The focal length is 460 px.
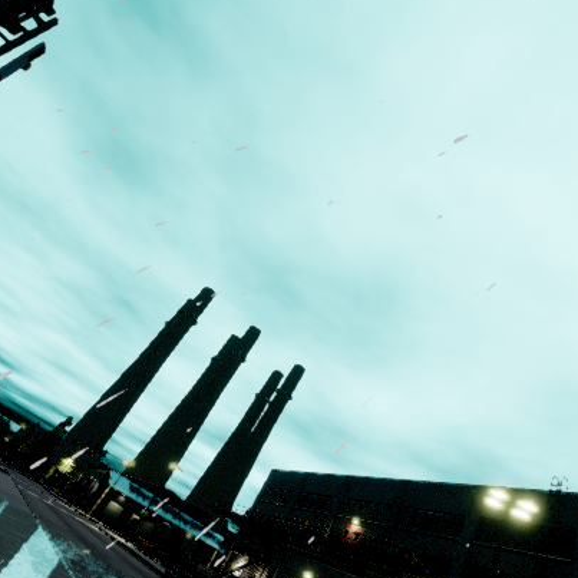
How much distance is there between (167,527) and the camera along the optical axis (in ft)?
242

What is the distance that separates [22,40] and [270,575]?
31.4 meters

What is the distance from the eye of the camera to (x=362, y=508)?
3980 centimetres

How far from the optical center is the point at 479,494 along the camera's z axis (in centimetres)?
3062

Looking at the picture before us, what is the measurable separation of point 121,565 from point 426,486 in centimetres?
2296

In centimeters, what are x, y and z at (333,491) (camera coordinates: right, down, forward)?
(484, 2096, 4478)

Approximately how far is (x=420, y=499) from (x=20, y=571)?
32.2 m

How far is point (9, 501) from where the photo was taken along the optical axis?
954 inches

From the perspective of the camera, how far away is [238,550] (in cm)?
4811

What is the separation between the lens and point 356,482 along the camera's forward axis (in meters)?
42.9

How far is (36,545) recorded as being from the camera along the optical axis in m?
14.3

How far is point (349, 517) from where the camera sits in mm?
40122

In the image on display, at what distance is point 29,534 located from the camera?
16.0 metres

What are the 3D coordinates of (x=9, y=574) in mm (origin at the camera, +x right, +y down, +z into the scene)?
(-5251, 5529, 8942)

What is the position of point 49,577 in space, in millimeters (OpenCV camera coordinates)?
(-5407, 6718, 10647)
